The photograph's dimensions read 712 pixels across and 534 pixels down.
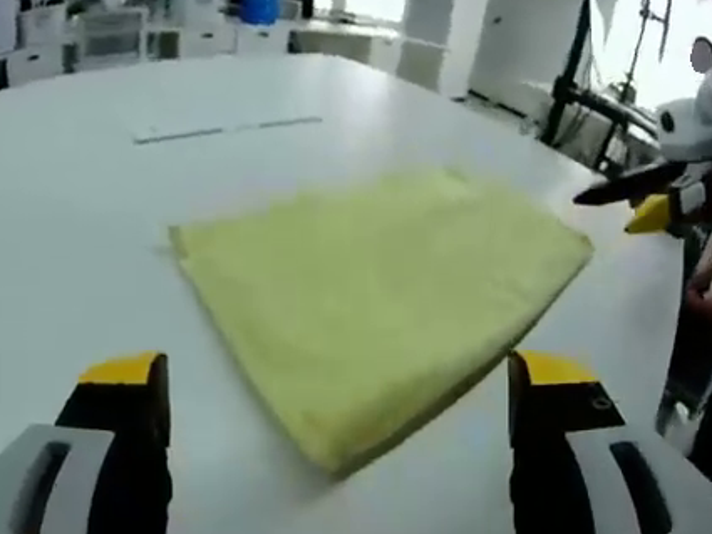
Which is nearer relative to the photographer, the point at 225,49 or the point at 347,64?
the point at 347,64

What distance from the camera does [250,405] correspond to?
6.92 inches

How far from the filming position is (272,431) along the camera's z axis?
16.8 centimetres

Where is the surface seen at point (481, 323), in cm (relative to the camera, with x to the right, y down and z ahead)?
(9.1, 4.4, 24.8)

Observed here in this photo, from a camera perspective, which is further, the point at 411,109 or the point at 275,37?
the point at 275,37

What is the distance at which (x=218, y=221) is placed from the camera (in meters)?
0.283

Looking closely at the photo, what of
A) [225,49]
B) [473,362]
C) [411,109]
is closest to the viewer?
[473,362]

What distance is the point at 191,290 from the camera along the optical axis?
0.226m

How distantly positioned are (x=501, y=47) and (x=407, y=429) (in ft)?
16.852

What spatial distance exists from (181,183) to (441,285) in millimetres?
264

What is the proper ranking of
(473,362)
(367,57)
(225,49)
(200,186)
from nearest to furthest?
(473,362) → (200,186) → (225,49) → (367,57)

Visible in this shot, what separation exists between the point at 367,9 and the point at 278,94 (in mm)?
5353

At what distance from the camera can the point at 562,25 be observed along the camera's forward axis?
316.4 cm

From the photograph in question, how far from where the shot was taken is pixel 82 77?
584mm

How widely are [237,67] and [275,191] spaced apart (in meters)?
0.618

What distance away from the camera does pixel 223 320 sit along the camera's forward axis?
0.694 feet

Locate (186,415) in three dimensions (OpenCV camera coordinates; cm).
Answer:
(-8.6, 8.2, 16.2)

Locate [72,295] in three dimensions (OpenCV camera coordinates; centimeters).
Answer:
(-19.7, 2.9, 19.3)

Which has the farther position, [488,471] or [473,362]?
[473,362]

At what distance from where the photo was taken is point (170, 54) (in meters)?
1.792

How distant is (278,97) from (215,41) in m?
1.838

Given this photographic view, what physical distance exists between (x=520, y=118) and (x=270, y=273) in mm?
4740

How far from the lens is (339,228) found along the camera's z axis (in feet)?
1.001
